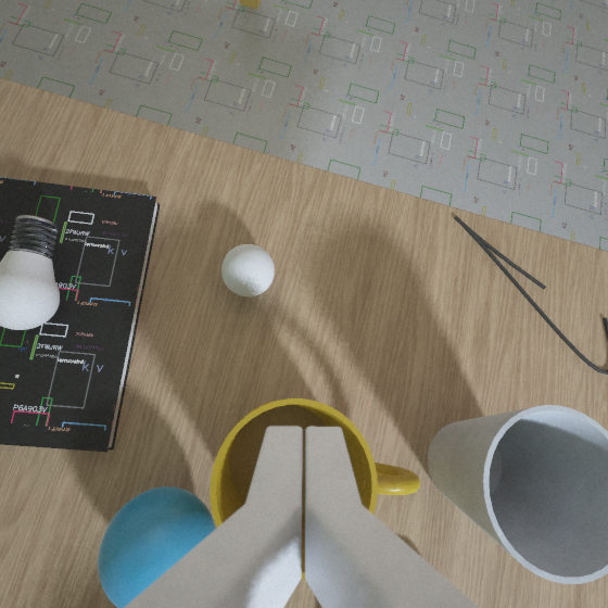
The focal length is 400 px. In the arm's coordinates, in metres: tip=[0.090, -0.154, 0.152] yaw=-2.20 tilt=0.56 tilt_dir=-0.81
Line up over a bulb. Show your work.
Bulb: pixel (28, 275)
Going straight down, the gripper lands at: (276, 425)
Gap right in the image ≈ -0.162 m
Gap up in the image ≈ 0.094 m
Image right, in the arm's axes = (cos(yaw), sin(yaw)) = (cos(-2.20), sin(-2.20)) = (-0.589, -0.808)
Image up, in the arm's axes = (-sin(yaw), cos(yaw)) = (0.808, -0.589)
Move = gap right × image right + gap up × image up = -0.162 × (-0.589, -0.808) + 0.094 × (0.808, -0.589) = (0.171, 0.076) m
Target = tip + move = (0.090, -0.154) + (0.171, 0.076) = (0.261, -0.078) m
Length of the move = √(0.171² + 0.076²) = 0.187 m
Lined up to begin with (within 0.02 m)? 0.187 ≥ 0.02, so no
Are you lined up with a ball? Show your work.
Ball: pixel (150, 540)
Going straight down, the gripper lands at: (276, 425)
Gap right in the image ≈ -0.069 m
Gap up in the image ≈ -0.056 m
Image right, in the arm's axes = (cos(yaw), sin(yaw)) = (cos(-2.20), sin(-2.20)) = (-0.589, -0.808)
Image up, in the arm's axes = (-sin(yaw), cos(yaw)) = (0.808, -0.589)
Move = gap right × image right + gap up × image up = -0.069 × (-0.589, -0.808) + (-0.056) × (0.808, -0.589) = (-0.005, 0.089) m
Target = tip + move = (0.090, -0.154) + (-0.005, 0.089) = (0.085, -0.065) m
Length of the move = √((-0.005)² + 0.089²) = 0.089 m
Lined up (within 0.02 m)? 0.089 ≥ 0.02, so no
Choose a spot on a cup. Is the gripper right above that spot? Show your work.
Cup: pixel (532, 486)
Going straight down, the gripper lands at: (276, 425)
Gap right in the image ≈ 0.174 m
Gap up in the image ≈ -0.039 m
Image right, in the arm's axes = (cos(yaw), sin(yaw)) = (cos(-2.20), sin(-2.20)) = (-0.589, -0.808)
Image up, in the arm's axes = (-sin(yaw), cos(yaw)) = (0.808, -0.589)
Move = gap right × image right + gap up × image up = 0.174 × (-0.589, -0.808) + (-0.039) × (0.808, -0.589) = (-0.134, -0.118) m
Target = tip + move = (0.090, -0.154) + (-0.134, -0.118) = (-0.044, -0.272) m
Length of the move = √((-0.134)² + (-0.118)²) = 0.179 m
Lined up (within 0.02 m)? 0.179 ≥ 0.02, so no
